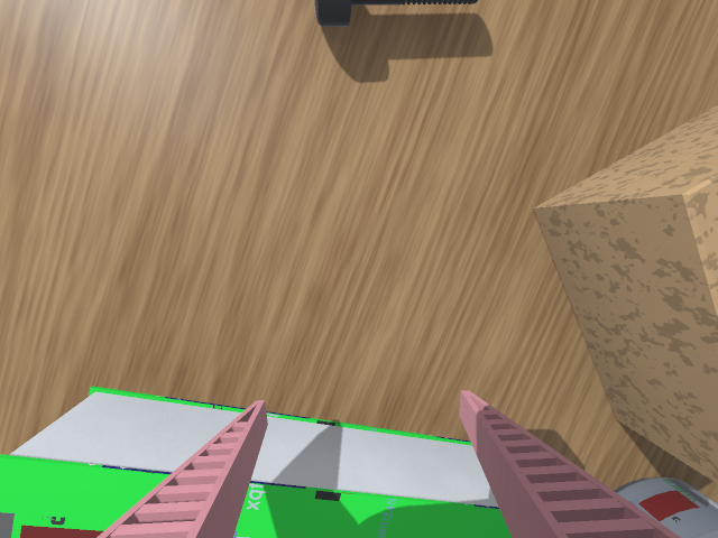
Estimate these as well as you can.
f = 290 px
Seen from the camera, the spot at pixel (594, 178) lies at a depth of 0.12 metres.
The estimated depth of the spot at pixel (82, 46) from the camera is 0.10 metres.
Seen from the camera, the spot at pixel (339, 128) lies at a depth of 0.11 metres.
The depth of the spot at pixel (221, 288) is 0.12 metres.
